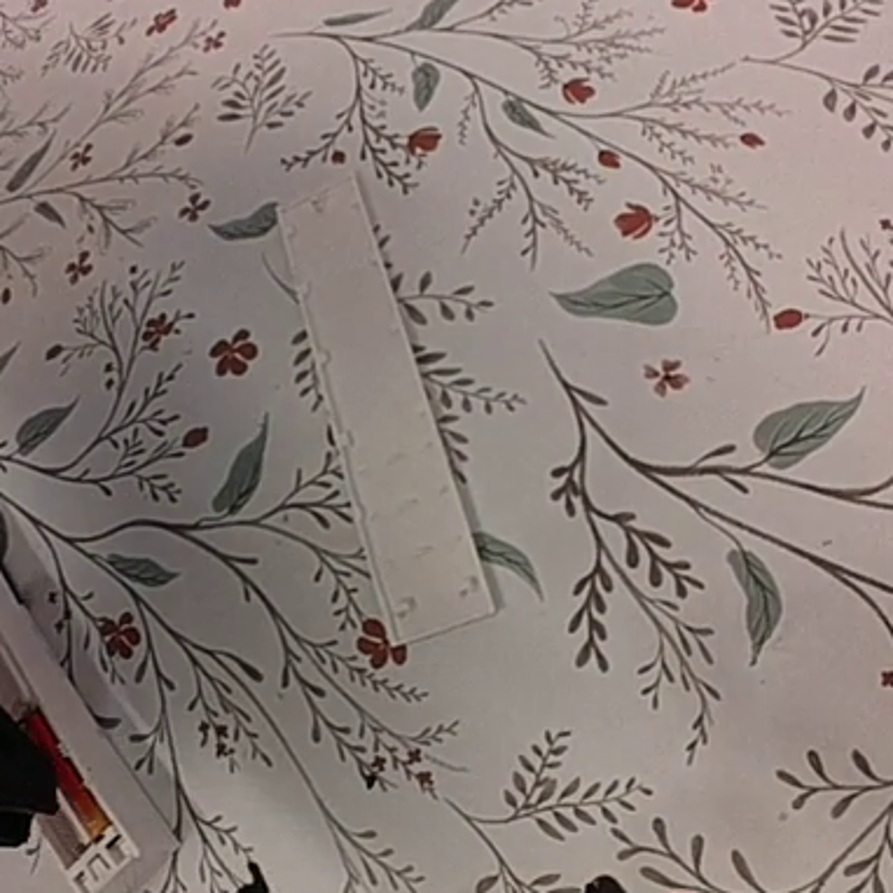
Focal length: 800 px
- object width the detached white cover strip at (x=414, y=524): 2.7 centimetres
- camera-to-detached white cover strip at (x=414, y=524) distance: 21.0 centimetres
